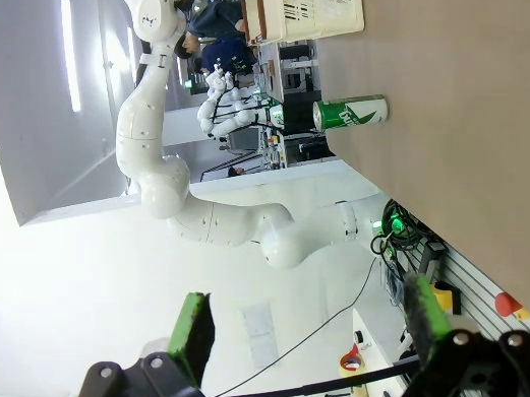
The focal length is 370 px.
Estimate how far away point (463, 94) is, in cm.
43.0
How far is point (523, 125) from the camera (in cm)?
33.7
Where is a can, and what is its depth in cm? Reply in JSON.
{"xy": [360, 111], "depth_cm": 64.2}
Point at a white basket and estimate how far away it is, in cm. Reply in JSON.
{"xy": [322, 7], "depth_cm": 64.6}
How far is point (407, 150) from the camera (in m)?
0.621
